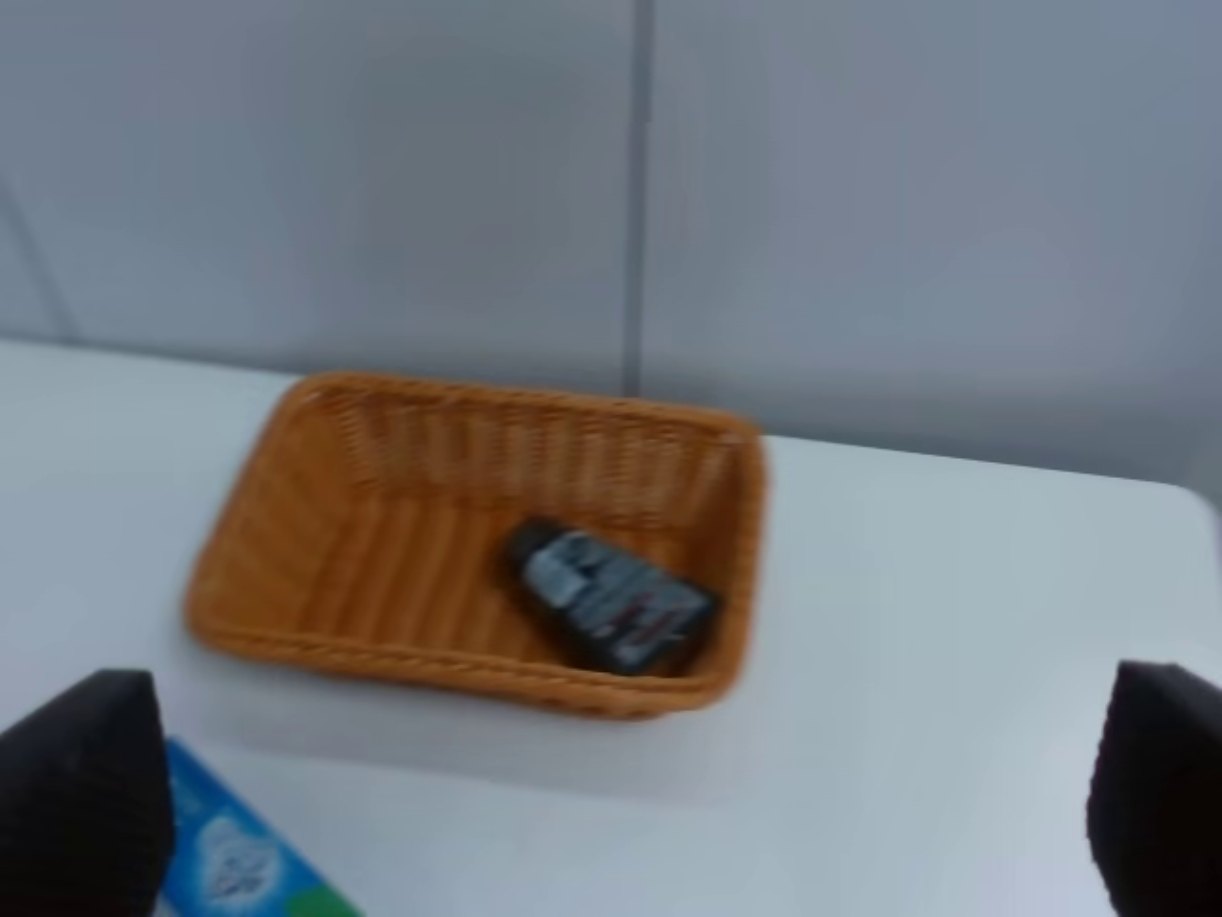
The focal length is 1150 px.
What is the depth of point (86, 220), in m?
0.750
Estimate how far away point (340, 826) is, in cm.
61.4
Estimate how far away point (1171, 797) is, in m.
0.108
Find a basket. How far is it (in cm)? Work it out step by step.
Pixel: (289, 554)
Edge pixels: (225, 502), (756, 578)
Size in the image = √((756 − 225)² + (578 − 502)²) = 536 px
Actual size ≈ 29.2 cm
Depth = focal length × actual size / size in the image = 1150 × 29.2 / 536 = 62.6 cm
